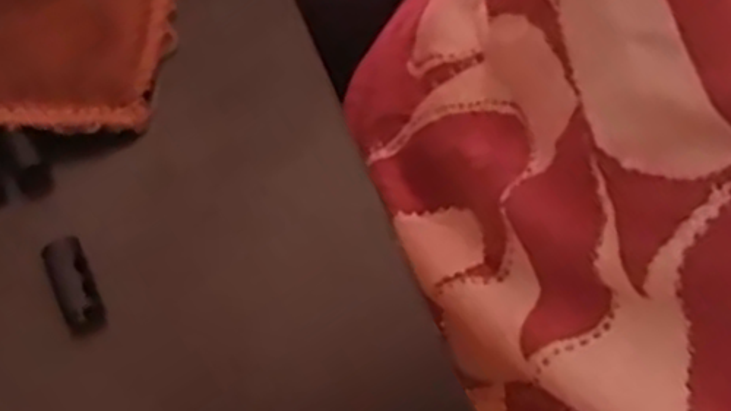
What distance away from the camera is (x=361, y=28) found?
520 mm

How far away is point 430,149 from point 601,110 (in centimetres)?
11.2

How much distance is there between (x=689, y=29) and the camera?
0.199 m

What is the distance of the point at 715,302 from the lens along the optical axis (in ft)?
0.672

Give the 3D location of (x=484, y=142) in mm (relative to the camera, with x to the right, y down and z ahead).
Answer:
(36, -20, 312)

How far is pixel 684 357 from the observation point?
0.220m

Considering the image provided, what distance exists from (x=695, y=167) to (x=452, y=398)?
0.224 meters

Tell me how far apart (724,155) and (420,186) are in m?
0.152

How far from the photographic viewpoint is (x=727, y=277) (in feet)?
0.661

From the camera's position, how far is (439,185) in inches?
13.01

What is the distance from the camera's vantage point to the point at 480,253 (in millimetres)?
307

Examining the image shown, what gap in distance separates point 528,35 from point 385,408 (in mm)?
186

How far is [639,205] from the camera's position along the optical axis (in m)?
0.224

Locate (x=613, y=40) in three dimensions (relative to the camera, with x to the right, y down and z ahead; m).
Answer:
(0.054, -0.037, 0.225)

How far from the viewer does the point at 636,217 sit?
22.6 centimetres

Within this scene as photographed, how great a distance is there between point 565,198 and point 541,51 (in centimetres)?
4.0

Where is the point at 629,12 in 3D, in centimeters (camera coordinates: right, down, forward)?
(5.6, -4.1, 21.7)
